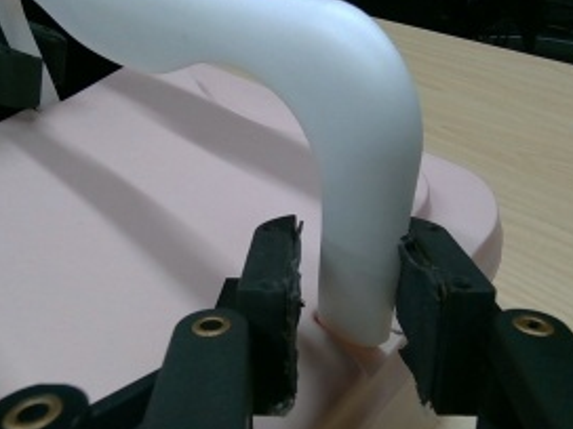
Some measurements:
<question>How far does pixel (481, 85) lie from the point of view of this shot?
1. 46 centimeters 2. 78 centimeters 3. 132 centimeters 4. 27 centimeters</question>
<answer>1</answer>
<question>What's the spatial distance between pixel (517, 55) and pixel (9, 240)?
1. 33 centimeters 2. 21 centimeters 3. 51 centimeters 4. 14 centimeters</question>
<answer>3</answer>
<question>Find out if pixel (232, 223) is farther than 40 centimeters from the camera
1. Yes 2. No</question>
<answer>2</answer>
